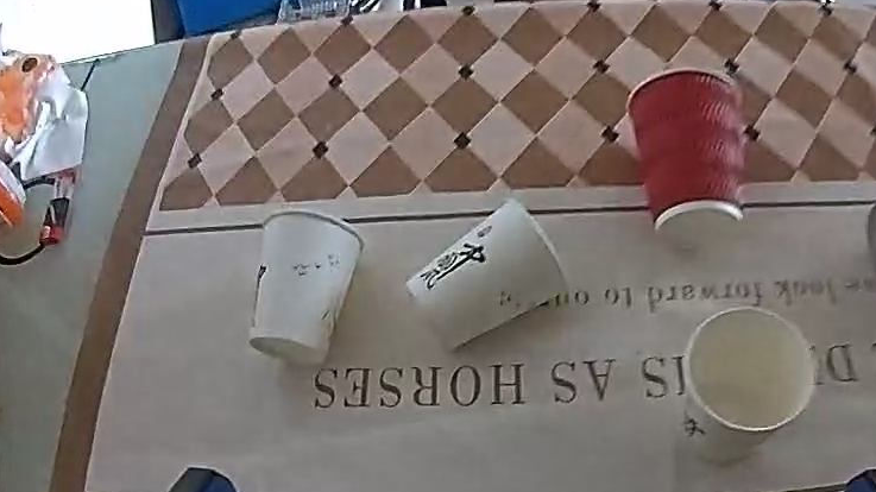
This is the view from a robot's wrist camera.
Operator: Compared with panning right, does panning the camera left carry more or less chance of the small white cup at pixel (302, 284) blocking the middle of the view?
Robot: More
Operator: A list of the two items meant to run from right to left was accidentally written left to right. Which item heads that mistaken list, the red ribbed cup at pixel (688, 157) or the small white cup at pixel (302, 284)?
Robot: The small white cup
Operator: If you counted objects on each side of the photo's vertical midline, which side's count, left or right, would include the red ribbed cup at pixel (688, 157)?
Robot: Right
